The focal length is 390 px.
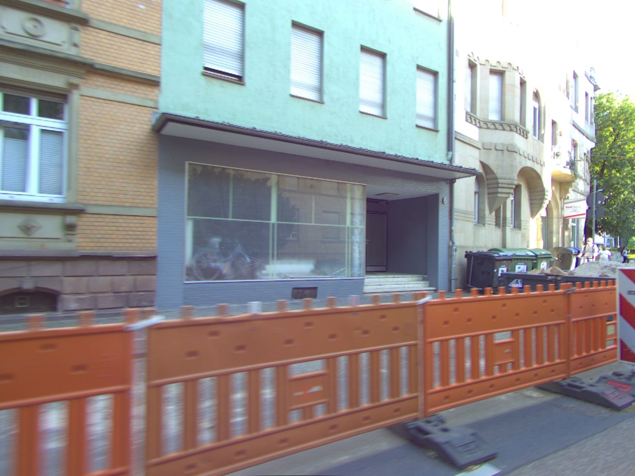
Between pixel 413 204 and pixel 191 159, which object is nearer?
pixel 191 159

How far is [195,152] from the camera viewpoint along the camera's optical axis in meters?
8.44

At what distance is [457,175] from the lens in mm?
12633

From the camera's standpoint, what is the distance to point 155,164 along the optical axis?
26.3 ft

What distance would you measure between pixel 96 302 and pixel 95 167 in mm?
2526

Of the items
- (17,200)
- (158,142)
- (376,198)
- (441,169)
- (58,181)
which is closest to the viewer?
(17,200)

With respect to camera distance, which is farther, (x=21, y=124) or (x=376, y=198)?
(x=376, y=198)

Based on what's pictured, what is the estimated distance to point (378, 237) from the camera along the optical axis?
14588 millimetres

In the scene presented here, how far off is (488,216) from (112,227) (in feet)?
43.7

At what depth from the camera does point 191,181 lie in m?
8.46

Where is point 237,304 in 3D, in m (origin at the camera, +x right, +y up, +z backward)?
(-1.86, -1.48, -8.89)

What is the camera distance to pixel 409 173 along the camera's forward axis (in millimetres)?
11987

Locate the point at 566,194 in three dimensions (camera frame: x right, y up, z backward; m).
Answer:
(14.20, 2.36, -23.05)

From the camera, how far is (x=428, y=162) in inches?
429

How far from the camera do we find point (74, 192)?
723 centimetres

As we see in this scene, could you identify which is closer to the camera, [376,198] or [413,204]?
[413,204]

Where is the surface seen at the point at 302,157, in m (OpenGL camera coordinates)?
(-0.39, 1.97, -9.94)

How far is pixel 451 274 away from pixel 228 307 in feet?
25.9

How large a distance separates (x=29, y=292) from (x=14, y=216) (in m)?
1.37

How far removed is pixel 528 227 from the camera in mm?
18400

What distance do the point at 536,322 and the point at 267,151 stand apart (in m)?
6.95

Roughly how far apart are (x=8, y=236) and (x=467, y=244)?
1305cm

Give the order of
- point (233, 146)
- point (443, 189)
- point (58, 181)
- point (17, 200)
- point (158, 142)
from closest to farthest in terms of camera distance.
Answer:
1. point (17, 200)
2. point (58, 181)
3. point (158, 142)
4. point (233, 146)
5. point (443, 189)
